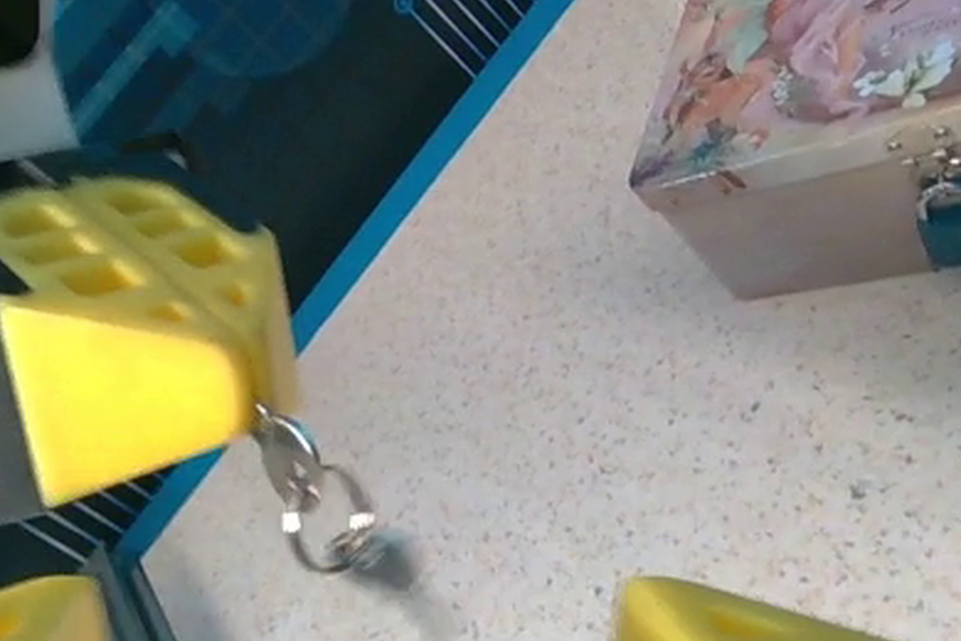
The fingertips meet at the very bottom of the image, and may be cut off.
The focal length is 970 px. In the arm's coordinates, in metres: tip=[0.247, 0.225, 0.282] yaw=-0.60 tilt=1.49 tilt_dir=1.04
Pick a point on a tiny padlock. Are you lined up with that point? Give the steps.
Tiny padlock: pixel (957, 223)
Where the gripper would land if lowered vertically: below the picture
Gap right in the picture ≈ 0.100 m
Gap up in the picture ≈ 0.251 m
Picture right, in the arm's axes = (cos(yaw), sin(yaw)) = (cos(-0.60), sin(-0.60)) = (0.825, -0.565)
Picture up, in the arm's axes = (-sin(yaw), cos(yaw)) = (0.565, 0.825)
Move = gap right × picture right + gap up × picture up = 0.100 × (0.825, -0.565) + 0.251 × (0.565, 0.825) = (0.224, 0.151) m
Goal = tip + move = (0.247, 0.225) + (0.224, 0.151) = (0.471, 0.376) m
Length of the move = √(0.224² + 0.151²) = 0.270 m
Lined up (within 0.02 m)? 0.270 ≥ 0.02, so no
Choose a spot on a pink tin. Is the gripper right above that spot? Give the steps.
Pink tin: pixel (895, 87)
Where the gripper would land if lowered vertically: below the picture
Gap right in the picture ≈ 0.111 m
Gap up in the picture ≈ 0.277 m
Picture right, in the arm's axes = (cos(yaw), sin(yaw)) = (cos(-0.60), sin(-0.60)) = (0.825, -0.565)
Picture up, in the arm's axes = (-sin(yaw), cos(yaw)) = (0.565, 0.825)
Move = gap right × picture right + gap up × picture up = 0.111 × (0.825, -0.565) + 0.277 × (0.565, 0.825) = (0.248, 0.166) m
Goal = tip + move = (0.247, 0.225) + (0.248, 0.166) = (0.495, 0.391) m
Length of the move = √(0.248² + 0.166²) = 0.298 m
Lined up (within 0.02 m)? 0.298 ≥ 0.02, so no
